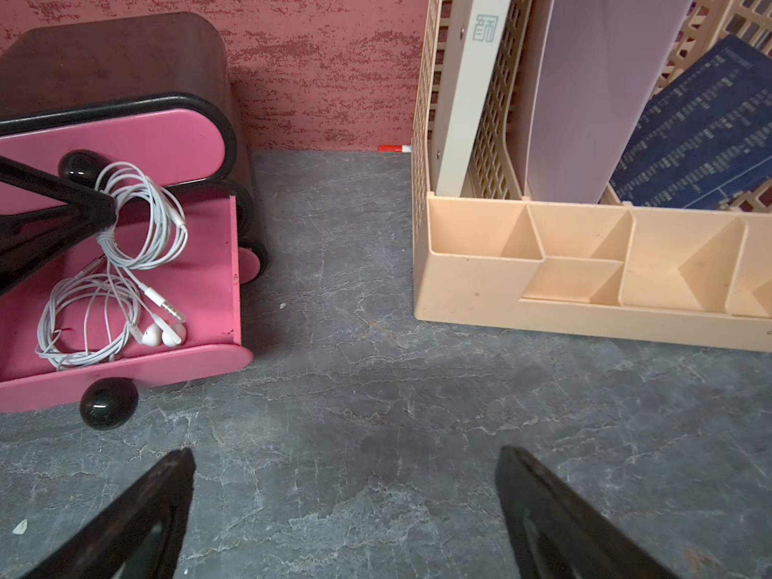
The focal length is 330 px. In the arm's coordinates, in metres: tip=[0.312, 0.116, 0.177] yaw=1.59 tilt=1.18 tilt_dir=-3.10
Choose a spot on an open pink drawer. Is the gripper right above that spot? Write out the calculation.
Open pink drawer: pixel (194, 363)
Where the gripper would land: (354, 535)
Gap right in the picture ~ -0.104 m
Gap up in the picture ~ 0.080 m
Picture right, in the arm's axes = (cos(yaw), sin(yaw)) = (cos(1.59), sin(1.59)) = (-0.019, 1.000)
Picture up, in the arm's axes = (-sin(yaw), cos(yaw)) = (-1.000, -0.019)
Move = gap right * picture right + gap up * picture up = -0.104 * (-0.019, 1.000) + 0.080 * (-1.000, -0.019) = (-0.078, -0.106) m
Target = tip + move = (0.312, 0.116) + (-0.078, -0.106) = (0.234, 0.010) m
Length of the move = sqrt((-0.078)**2 + (-0.106)**2) = 0.132 m
Lined up (within 0.02 m)? 0.132 >= 0.02, so no
